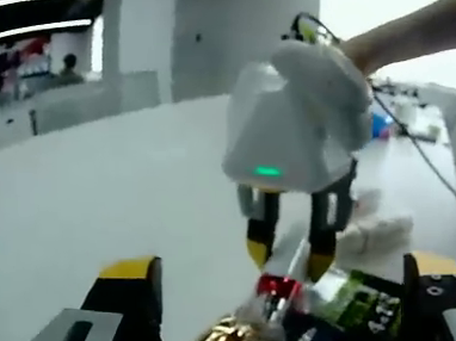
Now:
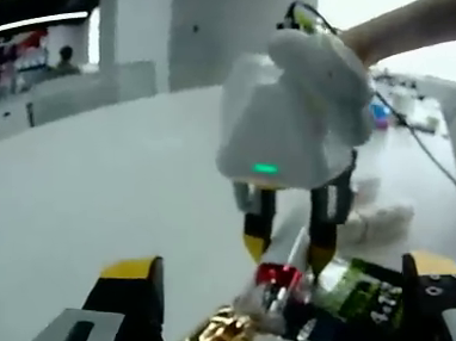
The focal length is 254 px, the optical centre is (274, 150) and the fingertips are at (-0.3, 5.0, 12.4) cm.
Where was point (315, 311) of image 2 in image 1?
[315, 321]
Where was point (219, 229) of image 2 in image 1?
[222, 237]
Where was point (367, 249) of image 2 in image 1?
[366, 260]
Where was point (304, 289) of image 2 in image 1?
[304, 299]
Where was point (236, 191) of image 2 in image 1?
[241, 196]
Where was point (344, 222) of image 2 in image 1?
[343, 230]
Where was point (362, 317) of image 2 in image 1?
[360, 327]
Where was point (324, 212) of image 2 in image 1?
[323, 219]
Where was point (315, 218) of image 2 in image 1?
[315, 224]
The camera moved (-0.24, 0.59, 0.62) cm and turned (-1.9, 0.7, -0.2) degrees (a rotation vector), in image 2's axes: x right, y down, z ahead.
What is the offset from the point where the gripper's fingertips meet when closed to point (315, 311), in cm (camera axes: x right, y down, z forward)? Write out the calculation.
In image 1: (315, 321)
Lens distortion: too large to triangulate
Depth by eye ≈ 18.0 cm
Right of the camera ≈ 3.5 cm
Down from the camera ≈ 13.5 cm
From the fingertips = (right, down, depth) - fingertips = (3.5, 13.5, 18.0) - (-0.3, 5.0, 12.4) = (3.8, 8.5, 5.6) cm
Between the fingers? no
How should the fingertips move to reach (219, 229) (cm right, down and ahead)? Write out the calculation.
In image 1: (222, 237)
Lens distortion: small
Without the rotation = (222, 237) rotated by (1.9, -0.7, 0.2) degrees = (219, 228)
Parallax in y = 228 - 229 = -1 px, too small to triangulate
Depth by eye ≈ 28.3 cm
Right of the camera ≈ -6.5 cm
Down from the camera ≈ 9.2 cm
From the fingertips = (right, down, depth) - fingertips = (-6.5, 9.2, 28.3) - (-0.3, 5.0, 12.4) = (-6.2, 4.2, 15.9) cm
Between the fingers? no
